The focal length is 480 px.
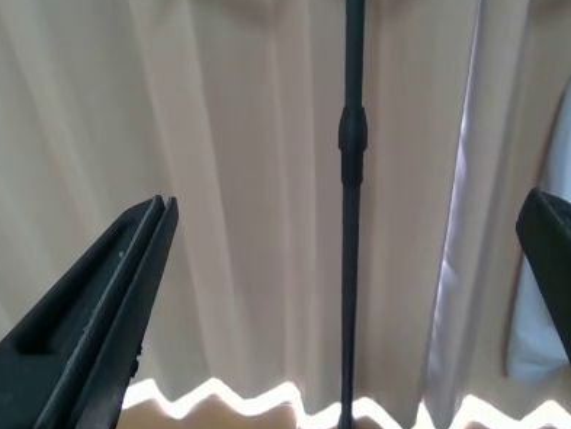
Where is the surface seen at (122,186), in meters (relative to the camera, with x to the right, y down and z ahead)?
(-0.287, -0.048, 0.852)

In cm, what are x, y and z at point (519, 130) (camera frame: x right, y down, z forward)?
(34.9, -12.6, 69.9)

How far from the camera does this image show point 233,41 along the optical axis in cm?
67.9

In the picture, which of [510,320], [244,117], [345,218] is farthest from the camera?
[510,320]

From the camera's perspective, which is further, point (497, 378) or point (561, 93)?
point (497, 378)

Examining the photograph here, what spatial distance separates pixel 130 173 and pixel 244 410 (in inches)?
26.15

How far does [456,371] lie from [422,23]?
2.233 ft

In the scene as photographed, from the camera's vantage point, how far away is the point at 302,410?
44.36 inches

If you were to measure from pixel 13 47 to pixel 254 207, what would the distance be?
0.438 m

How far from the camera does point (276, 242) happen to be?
885 mm

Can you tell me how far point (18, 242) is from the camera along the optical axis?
98.9cm

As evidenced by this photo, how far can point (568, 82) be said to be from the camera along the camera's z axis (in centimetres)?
65.8

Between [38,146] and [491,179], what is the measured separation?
74.8 cm

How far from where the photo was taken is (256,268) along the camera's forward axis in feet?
3.009

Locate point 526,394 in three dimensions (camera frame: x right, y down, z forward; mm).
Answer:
(535, 401, 1015)

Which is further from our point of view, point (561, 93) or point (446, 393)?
point (446, 393)

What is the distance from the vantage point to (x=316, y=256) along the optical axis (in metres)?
0.857

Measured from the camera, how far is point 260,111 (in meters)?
0.742

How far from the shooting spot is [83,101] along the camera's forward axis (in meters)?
0.764

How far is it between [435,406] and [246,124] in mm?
741

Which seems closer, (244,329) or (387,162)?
(387,162)

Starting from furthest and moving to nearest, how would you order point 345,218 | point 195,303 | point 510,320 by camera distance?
point 195,303
point 510,320
point 345,218

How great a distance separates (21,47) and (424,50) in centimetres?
58.9
